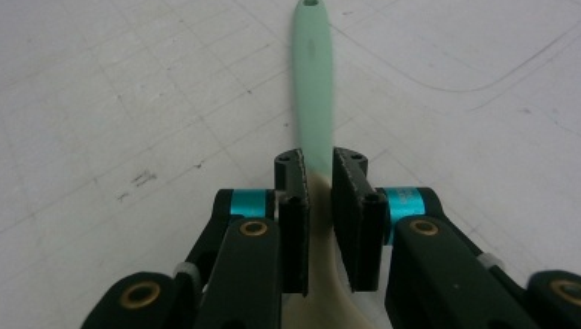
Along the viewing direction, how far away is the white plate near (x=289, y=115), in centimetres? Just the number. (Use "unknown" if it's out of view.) unknown
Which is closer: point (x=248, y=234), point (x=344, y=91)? point (x=248, y=234)
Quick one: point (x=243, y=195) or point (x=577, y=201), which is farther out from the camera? point (x=577, y=201)
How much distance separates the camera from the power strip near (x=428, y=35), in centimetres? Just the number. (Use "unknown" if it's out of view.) unknown
